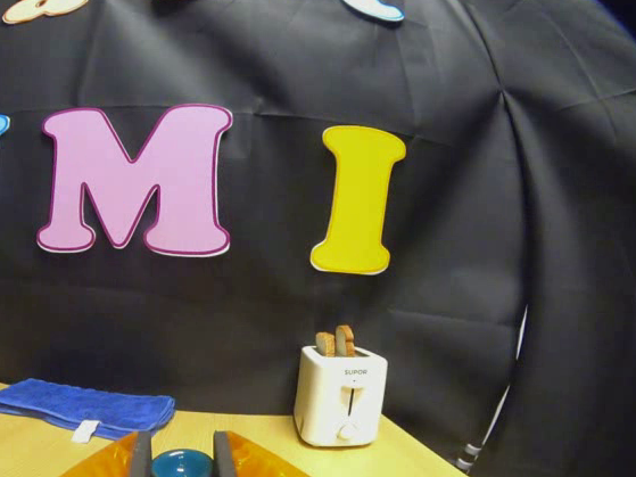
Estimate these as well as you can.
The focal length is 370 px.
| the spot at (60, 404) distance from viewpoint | 0.48 m |
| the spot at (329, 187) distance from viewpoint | 0.66 m |
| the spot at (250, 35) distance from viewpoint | 0.66 m |
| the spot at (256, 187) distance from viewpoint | 0.64 m |
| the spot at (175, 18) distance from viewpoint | 0.64 m |
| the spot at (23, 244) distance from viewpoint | 0.55 m |
